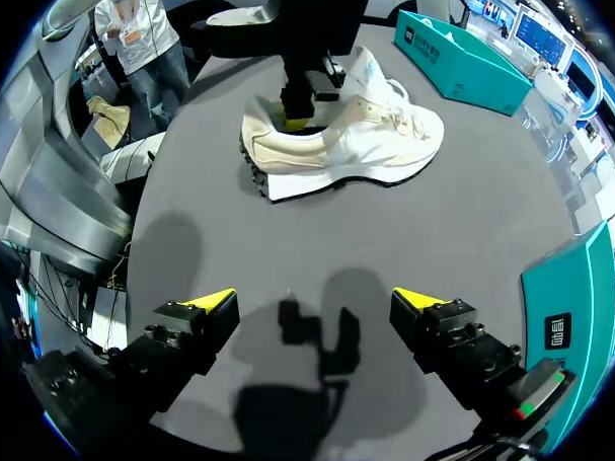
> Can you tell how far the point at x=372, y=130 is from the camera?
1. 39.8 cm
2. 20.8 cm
2
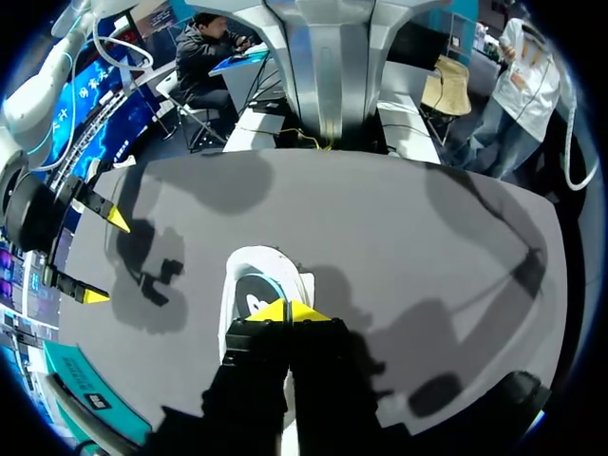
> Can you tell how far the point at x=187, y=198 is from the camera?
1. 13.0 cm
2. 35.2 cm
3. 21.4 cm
2
